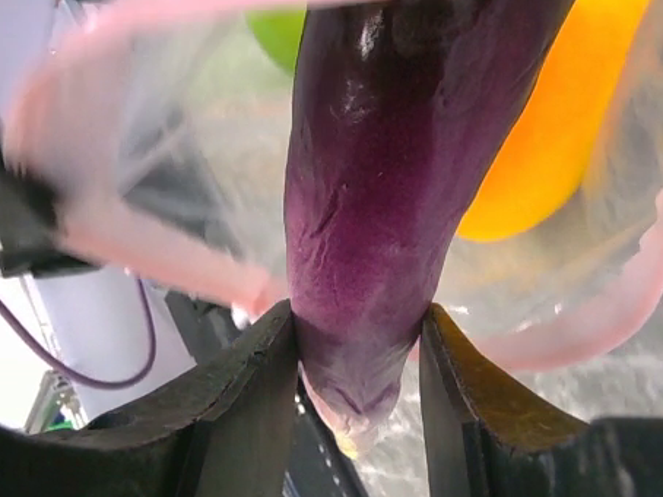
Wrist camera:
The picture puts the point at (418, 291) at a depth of 122 mm.
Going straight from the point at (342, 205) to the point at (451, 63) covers 33 mm.
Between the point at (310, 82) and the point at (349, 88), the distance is 9 mm.
